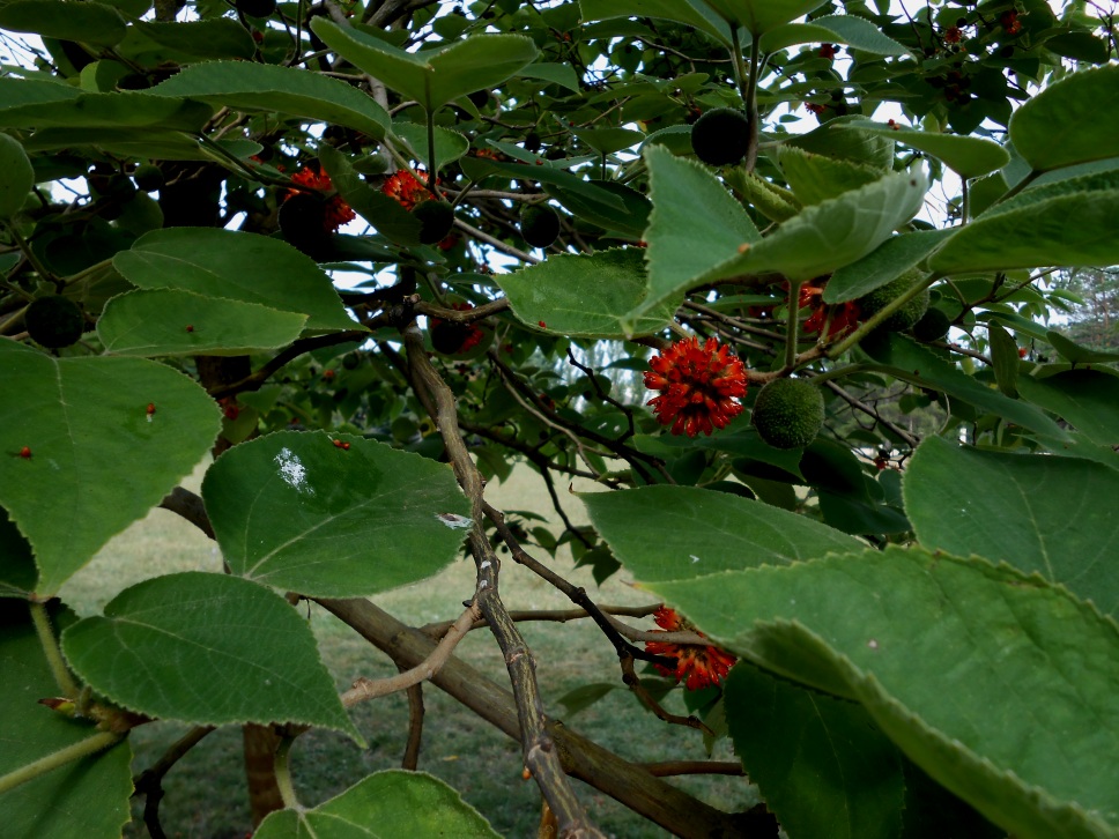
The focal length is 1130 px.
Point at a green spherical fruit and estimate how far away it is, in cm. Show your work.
Location: (788, 413)
Opposite edges: (757, 433), (820, 393)
Size in the image = sqrt((820 - 757)^2 + (433 - 393)^2) = 75 px
True size ≈ 2.0 cm
Distance from the camera = focal length * true size / size in the image = 1130 * 2.0 / 75 = 30.1 cm
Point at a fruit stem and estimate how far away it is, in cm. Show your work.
Location: (881, 316)
Opposite edges: (828, 356), (942, 274)
Size in the image = sqrt((942 - 828)^2 + (356 - 274)^2) = 140 px
True size ≈ 3.3 cm
Distance from the camera = focal length * true size / size in the image = 1130 * 3.3 / 140 = 26.6 cm
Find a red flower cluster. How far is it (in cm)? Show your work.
Location: (696, 386)
Opposite edges: (645, 386), (745, 380)
Size in the image = sqrt((745 - 645)^2 + (386 - 380)^2) = 100 px
True size ≈ 3.2 cm
Distance from the camera = focal length * true size / size in the image = 1130 * 3.2 / 100 = 36.2 cm
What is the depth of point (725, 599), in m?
0.187
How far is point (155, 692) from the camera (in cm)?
21.4
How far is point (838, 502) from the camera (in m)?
0.402
